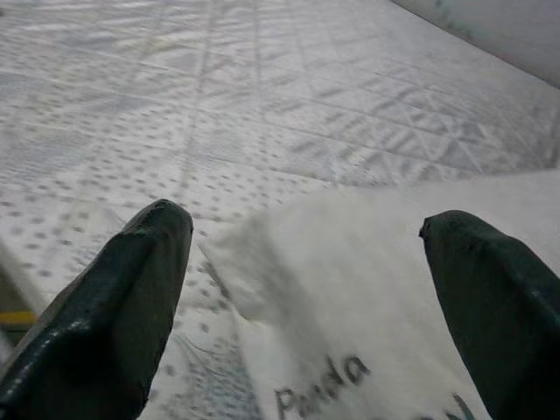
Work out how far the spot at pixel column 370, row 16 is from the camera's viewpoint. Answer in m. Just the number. 1.037
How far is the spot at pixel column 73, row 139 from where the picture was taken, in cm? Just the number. 40.5
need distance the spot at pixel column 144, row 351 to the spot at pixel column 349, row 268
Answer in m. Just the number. 0.192
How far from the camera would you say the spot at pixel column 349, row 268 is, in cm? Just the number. 24.7
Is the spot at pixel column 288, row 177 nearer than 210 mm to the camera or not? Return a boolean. False
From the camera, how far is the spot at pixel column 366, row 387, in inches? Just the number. 7.9
